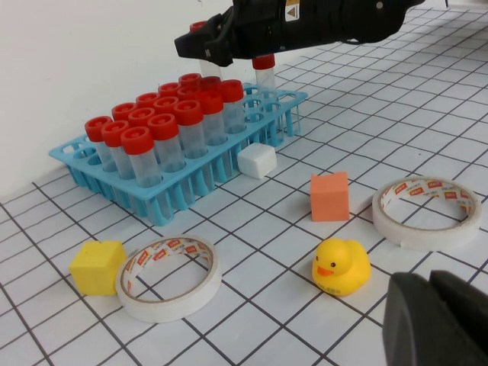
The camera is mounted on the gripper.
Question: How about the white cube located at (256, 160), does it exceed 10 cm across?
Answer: no

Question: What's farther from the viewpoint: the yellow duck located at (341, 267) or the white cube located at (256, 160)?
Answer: The white cube is more distant.

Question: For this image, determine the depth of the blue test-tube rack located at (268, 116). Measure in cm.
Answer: 59.0 cm, roughly.

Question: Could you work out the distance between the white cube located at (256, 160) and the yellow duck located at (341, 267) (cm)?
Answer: roughly 20.4 cm

